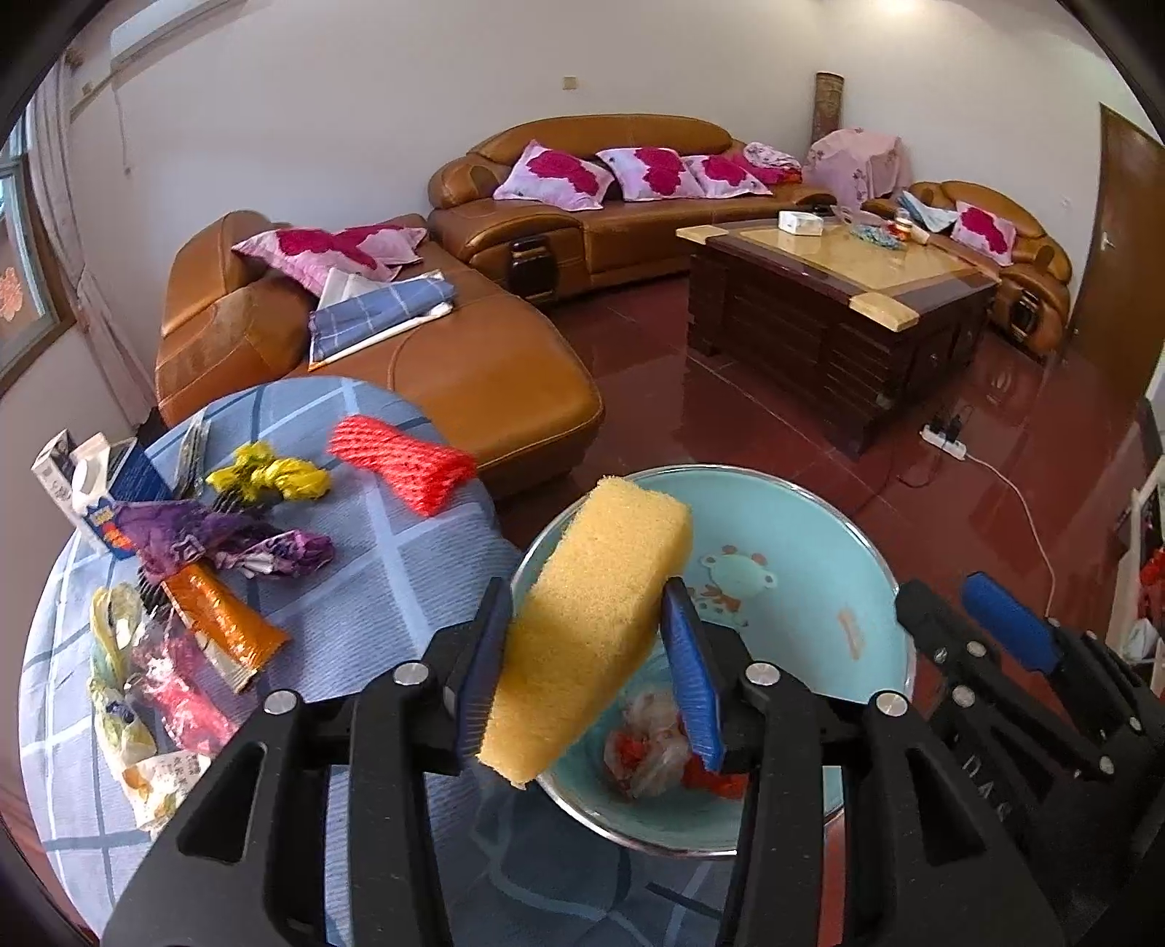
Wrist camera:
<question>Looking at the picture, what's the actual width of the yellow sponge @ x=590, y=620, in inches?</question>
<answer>About 1.4 in</answer>
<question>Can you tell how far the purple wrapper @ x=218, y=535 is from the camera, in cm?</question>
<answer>About 19.9 cm</answer>
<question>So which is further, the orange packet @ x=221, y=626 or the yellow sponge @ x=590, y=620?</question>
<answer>The orange packet</answer>
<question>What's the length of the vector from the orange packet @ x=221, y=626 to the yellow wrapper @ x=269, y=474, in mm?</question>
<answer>About 112 mm</answer>
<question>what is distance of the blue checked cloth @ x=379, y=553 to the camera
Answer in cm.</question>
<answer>About 23.1 cm</answer>
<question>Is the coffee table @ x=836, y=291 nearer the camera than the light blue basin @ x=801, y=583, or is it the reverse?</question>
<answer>The light blue basin</answer>
